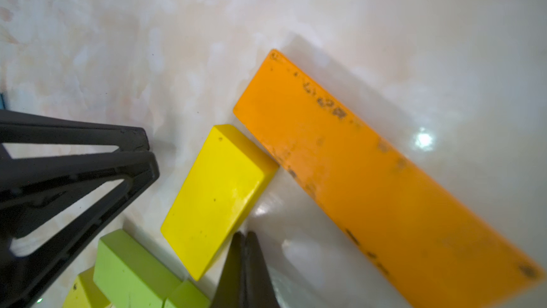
1. Distance of the orange block at (449, 263) from the lens?
A. 31 millimetres
B. 94 millimetres
C. 54 millimetres
D. 18 millimetres
C.
2. In which direction and by how much should the end effector translate sideways to align with the short yellow block at (233, 170)? A rough figure will do.
left by 7 millimetres
3. What's the horizontal offset of the orange block at (449, 263) from the tool tip in this view?
A. right by 51 millimetres
B. left by 51 millimetres
A.
4. up or down in the picture so the gripper points at the short yellow block at (233, 170)
A. down
B. up
B.
5. How far away from the viewer does the short yellow block at (233, 170) sit?
A. 152 millimetres
B. 83 millimetres
B.
